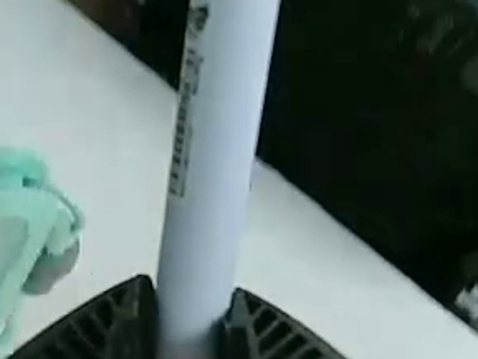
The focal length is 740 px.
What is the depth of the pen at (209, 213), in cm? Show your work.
Real span ≈ 1.3 cm
Endpoints: (166, 207), (243, 219)
Apparent span = √((243 − 166)² + (219 − 207)²) = 78 px
Distance from the camera = focal length × real span ÷ apparent span = 740 × 1.3 ÷ 78 = 12.3 cm
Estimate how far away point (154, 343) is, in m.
0.14
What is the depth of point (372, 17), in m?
0.56
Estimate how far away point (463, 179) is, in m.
0.64
